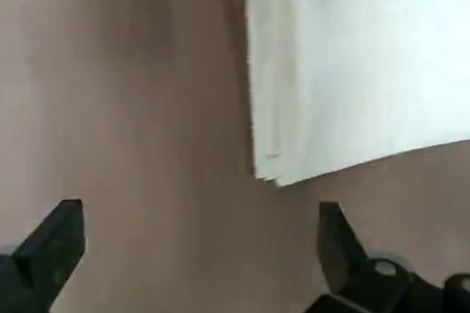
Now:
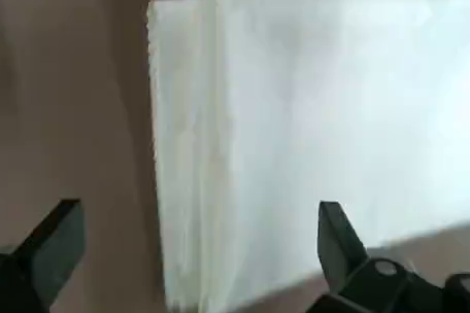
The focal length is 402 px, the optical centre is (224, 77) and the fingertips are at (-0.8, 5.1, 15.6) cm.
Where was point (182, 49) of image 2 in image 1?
[268, 9]
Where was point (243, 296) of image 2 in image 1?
[308, 173]
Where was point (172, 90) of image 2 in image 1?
[261, 34]
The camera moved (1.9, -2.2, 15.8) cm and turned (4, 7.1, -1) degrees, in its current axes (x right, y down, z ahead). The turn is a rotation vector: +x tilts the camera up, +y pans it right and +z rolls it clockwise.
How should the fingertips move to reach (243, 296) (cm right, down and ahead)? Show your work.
In image 1: (308, 173)
Lens distortion: small
Without the rotation = (308, 173) rotated by (-4, -7.1, 1) degrees = (256, 202)
Disparity in y = 202 - 296 = -94 px
Pixels from centre = 202 - 77 = 125 px
Depth = (focal length · move down - pixels from centre · move ahead) / disparity = (402 · (-2.2) - 125 · 15.8) / (-94) = (-884.4 - 1975) / (-94) = -2859.4 / (-94) = 30.4 cm
Right of the camera ≈ 1.5 cm
Down from the camera ≈ 16.7 cm
Offset = (right, down, depth) - fingertips = (1.5, 16.7, 30.4) - (-0.8, 5.1, 15.6) = (2.3, 11.6, 14.8) cm
Is that point where the fingertips would close? no
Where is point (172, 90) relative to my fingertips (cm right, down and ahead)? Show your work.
In image 1: (261, 34)
Lens distortion: small
Without the rotation = (261, 34) rotated by (-4, -7.1, 1) degrees = (211, 63)
Disparity in x = 211 - 172 = 39 px
Pixels from centre = 211 - 224 = -13 px
Depth = (focal length · move right - pixels from centre · move ahead) / disparity = (402 · 1.9 - (-13) · 15.8) / 39 = (763.8 - (-205.4)) / 39 = 969.2 / 39 = 24.9 cm
Right of the camera = (x - centre x) · depth / focal length = (172 - 224) · 24.9 / 402 = -3.2 cm
Down from the camera = (y - centre y) · depth / focal length = (90 - 77) · 24.9 / 402 = 0.8 cm
Offset = (right, down, depth) - fingertips = (-3.2, 0.8, 24.9) - (-0.8, 5.1, 15.6) = (-2.4, -4.3, 9.3) cm
Is that point where the fingertips would close? no
